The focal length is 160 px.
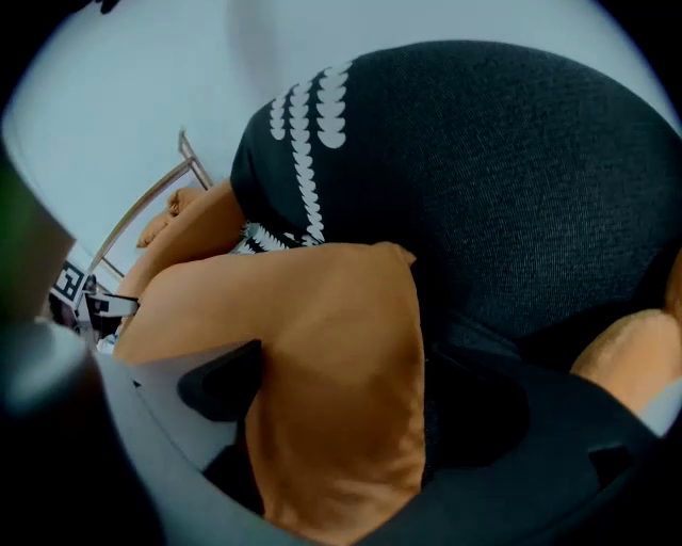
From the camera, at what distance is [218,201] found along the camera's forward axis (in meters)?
0.32

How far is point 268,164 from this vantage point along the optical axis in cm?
23.9

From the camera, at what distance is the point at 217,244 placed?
35.8 cm

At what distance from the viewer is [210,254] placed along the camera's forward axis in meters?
0.35

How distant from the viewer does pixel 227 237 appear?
371mm

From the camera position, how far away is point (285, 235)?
356 millimetres

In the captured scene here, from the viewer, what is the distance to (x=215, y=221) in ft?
1.09
